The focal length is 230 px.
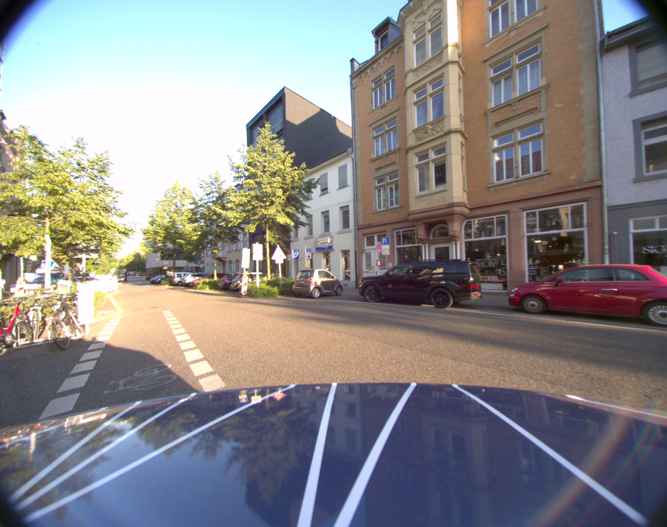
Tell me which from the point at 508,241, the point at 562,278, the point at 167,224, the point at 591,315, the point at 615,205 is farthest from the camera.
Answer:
the point at 167,224

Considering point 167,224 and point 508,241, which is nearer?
point 508,241

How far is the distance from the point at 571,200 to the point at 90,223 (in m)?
18.5

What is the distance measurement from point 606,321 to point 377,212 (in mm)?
11485

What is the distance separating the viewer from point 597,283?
6220 millimetres

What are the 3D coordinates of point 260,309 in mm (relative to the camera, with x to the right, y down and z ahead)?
(-2994, 1767, 9475)

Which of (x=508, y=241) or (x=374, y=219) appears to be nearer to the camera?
(x=508, y=241)

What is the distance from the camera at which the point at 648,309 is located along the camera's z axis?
567 centimetres

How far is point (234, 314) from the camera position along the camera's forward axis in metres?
8.52

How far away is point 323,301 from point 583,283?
29.9ft

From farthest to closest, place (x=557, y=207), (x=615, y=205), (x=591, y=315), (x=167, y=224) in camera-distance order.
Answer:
(x=167, y=224)
(x=557, y=207)
(x=615, y=205)
(x=591, y=315)

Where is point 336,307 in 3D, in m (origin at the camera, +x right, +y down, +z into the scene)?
(0.09, 1.70, 9.69)

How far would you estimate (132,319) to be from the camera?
28.1 ft

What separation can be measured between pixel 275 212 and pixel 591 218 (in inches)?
606

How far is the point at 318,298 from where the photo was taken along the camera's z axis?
12.0 meters

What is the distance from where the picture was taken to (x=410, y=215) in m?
12.8

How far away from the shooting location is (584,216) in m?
9.21

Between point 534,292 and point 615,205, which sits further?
point 615,205

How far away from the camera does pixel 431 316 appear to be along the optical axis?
761cm

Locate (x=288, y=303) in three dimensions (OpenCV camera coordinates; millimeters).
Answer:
(-2182, 1786, 11089)

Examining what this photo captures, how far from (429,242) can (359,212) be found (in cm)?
573

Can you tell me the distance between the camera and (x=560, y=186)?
9586mm

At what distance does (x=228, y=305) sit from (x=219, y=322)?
4.07 meters
